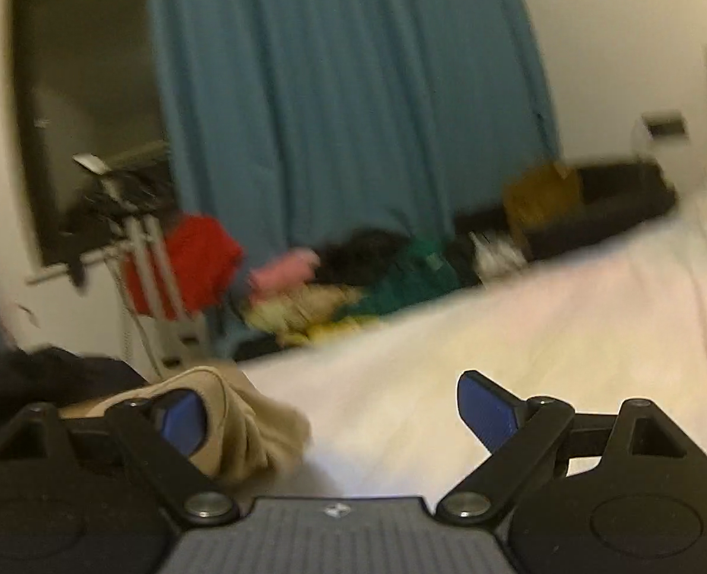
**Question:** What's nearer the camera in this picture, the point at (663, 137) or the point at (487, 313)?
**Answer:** The point at (487, 313).

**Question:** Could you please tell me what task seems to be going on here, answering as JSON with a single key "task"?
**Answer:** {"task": "handling a tan piece of fabric on a bed with a gripper, possibly to tidy or fold it"}

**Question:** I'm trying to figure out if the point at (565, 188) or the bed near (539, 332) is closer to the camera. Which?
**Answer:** The bed near (539, 332).

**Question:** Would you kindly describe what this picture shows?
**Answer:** A black gripper with blue finger pads is beside a tan piece of fabric on a pale bed-like surface, with a pile of colourful cloth items and a long blue curtain in the blurry background.

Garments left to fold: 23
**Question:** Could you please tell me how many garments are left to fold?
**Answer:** There are 23 garments left to fold.

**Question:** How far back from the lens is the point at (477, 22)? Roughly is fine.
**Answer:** 1.6 m.

